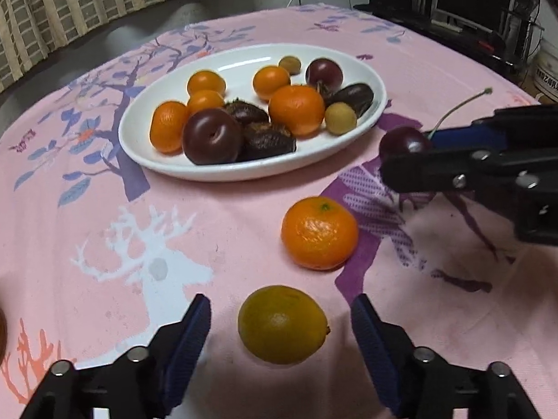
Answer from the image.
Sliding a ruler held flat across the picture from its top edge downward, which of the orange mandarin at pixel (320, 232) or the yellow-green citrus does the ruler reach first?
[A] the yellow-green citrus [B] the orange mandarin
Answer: [B] the orange mandarin
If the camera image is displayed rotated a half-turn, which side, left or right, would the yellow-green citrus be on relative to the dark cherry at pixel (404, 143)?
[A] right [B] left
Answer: [A] right
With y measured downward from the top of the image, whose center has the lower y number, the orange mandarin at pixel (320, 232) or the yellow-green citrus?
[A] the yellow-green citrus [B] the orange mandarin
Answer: [B] the orange mandarin
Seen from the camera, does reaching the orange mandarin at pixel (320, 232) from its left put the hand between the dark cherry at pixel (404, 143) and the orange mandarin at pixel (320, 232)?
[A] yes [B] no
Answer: [B] no
